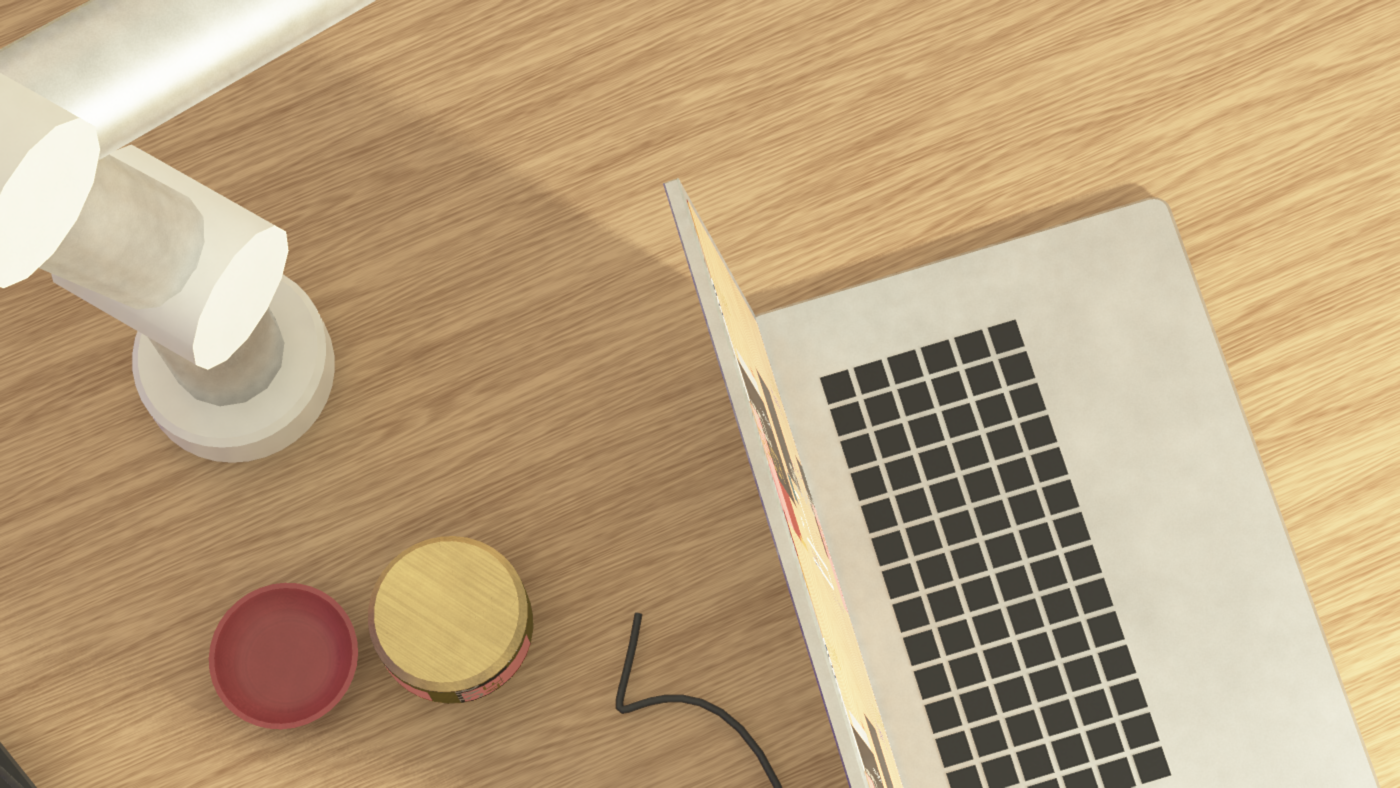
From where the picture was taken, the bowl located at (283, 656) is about 1.85m away.
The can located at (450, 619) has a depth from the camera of 1.82m.
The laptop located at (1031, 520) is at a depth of 1.83m.
